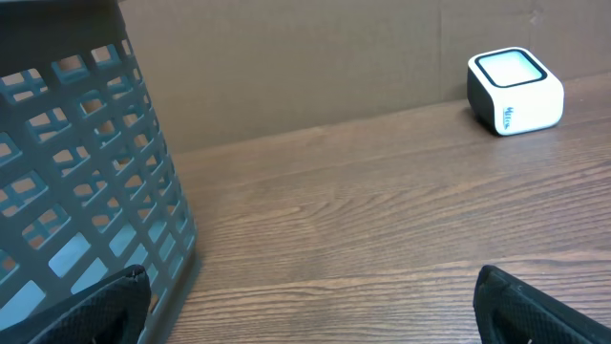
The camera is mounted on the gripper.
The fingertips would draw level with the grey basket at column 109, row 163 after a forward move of fourteen centimetres.
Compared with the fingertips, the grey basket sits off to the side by fifteen centimetres left.
